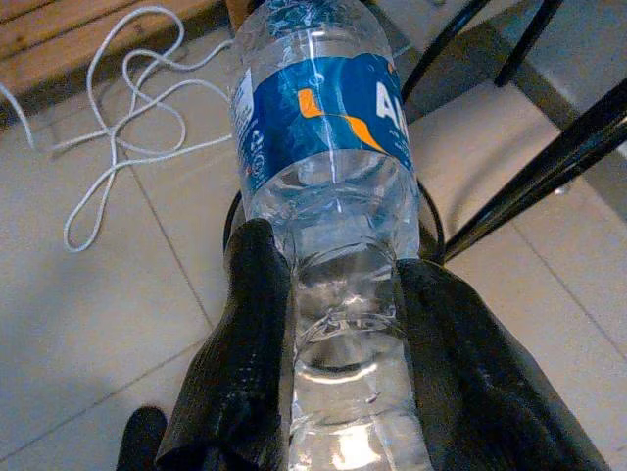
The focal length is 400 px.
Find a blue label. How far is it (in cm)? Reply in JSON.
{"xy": [323, 103], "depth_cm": 11.1}
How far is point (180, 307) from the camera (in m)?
0.672
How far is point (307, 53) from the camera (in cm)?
11.9
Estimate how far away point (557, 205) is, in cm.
72.4
